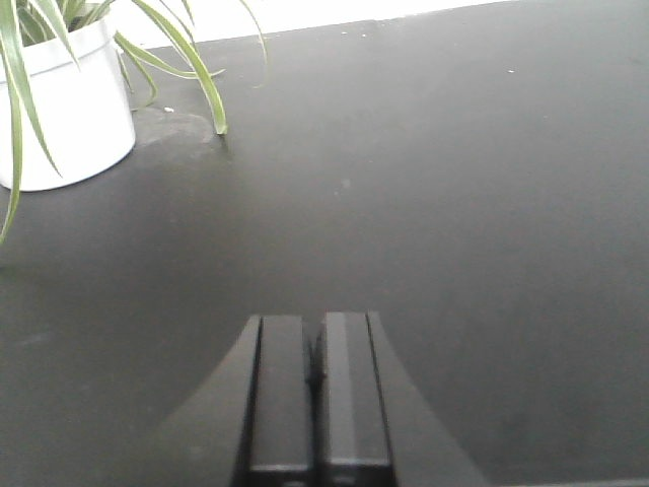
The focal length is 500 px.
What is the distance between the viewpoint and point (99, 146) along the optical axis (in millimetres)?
477

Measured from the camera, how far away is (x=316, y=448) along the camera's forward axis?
81 mm

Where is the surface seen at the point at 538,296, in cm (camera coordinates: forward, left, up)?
(29.0, -13.0, -4.3)

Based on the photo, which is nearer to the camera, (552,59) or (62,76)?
(62,76)

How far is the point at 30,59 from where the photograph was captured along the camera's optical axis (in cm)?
39.0

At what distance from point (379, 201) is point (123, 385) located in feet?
0.719

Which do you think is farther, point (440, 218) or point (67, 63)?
point (67, 63)

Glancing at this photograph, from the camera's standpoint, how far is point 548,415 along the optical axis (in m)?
0.233

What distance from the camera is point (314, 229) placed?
37.2 centimetres

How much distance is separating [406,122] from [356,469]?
0.445 metres

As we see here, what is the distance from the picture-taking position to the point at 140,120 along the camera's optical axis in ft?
1.925

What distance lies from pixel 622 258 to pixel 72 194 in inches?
17.42

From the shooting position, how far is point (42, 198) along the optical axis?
465 millimetres

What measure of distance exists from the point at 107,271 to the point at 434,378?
9.51 inches

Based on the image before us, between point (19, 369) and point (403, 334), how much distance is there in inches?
8.97

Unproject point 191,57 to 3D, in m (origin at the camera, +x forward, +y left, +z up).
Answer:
(0.517, 0.127, 0.171)

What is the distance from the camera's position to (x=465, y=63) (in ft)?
1.934

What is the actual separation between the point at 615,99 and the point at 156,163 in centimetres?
43.6

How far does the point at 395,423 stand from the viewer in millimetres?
81

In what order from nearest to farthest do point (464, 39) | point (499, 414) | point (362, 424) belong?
point (362, 424), point (499, 414), point (464, 39)

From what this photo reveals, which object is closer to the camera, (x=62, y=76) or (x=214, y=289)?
(x=214, y=289)

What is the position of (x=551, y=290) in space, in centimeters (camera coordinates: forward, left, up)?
(29.3, -13.8, -3.9)

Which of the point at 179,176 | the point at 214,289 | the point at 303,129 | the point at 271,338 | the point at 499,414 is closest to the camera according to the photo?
the point at 271,338
